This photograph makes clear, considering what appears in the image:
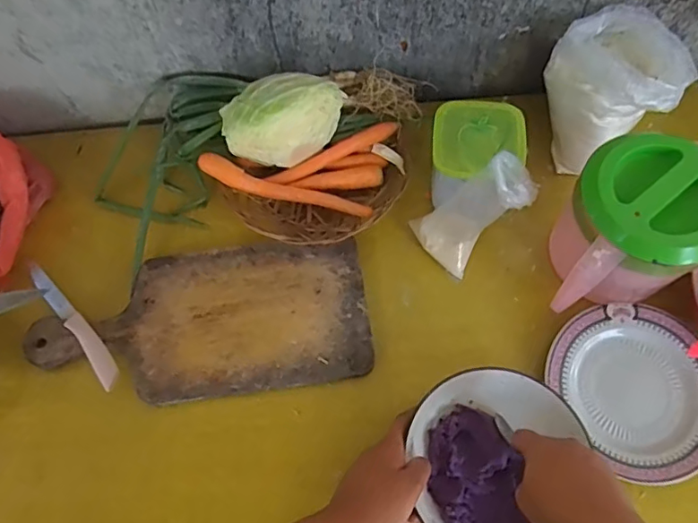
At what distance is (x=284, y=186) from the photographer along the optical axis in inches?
25.69

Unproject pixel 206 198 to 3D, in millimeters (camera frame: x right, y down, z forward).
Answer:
(-177, -79, 686)

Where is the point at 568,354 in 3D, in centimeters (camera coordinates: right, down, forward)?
(23.1, 9.7, 57.9)

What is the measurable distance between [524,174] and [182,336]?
0.398 metres

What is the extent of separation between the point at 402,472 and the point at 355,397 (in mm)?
113

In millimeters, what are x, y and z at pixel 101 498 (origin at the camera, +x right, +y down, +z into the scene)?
(-246, 235, 548)

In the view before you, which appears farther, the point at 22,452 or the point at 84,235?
the point at 84,235

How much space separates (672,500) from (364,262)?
389 millimetres

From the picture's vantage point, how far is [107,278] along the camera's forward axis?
24.61 inches

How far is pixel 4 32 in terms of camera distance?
59.1cm

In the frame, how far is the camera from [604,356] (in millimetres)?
578

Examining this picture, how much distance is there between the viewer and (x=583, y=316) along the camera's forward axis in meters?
0.593

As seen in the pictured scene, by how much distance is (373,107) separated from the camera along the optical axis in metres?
0.673

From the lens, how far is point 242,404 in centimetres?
57.4

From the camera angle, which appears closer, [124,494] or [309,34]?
[124,494]

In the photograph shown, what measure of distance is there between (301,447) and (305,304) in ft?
0.493

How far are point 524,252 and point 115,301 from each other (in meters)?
0.470

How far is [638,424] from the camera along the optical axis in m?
0.556

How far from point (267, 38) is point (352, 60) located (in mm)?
108

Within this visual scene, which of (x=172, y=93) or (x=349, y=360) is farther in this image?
(x=172, y=93)

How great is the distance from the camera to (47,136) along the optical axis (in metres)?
0.750
